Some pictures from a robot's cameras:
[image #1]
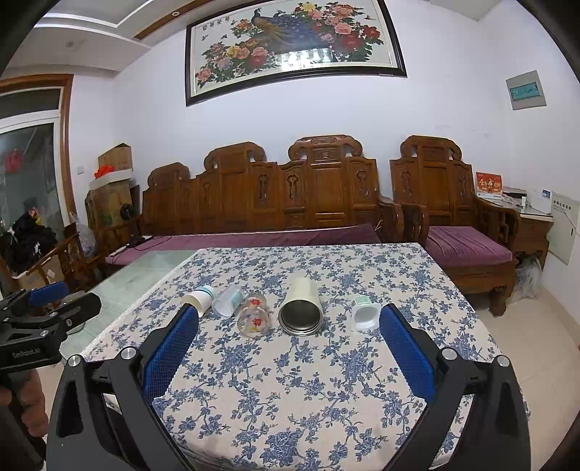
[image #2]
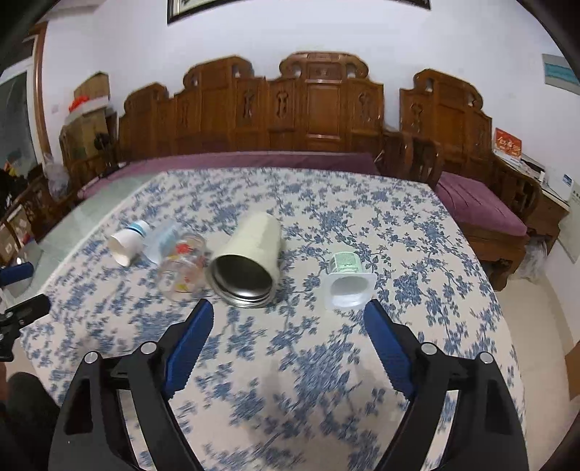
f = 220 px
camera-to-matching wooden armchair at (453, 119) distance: 928 millimeters
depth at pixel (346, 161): 1078 millimeters
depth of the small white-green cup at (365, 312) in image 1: 431 millimeters
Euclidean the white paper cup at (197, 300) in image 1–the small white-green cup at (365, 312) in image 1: 391 millimeters
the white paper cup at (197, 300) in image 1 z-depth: 507 millimeters
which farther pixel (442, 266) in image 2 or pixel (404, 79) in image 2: pixel (404, 79) in image 2
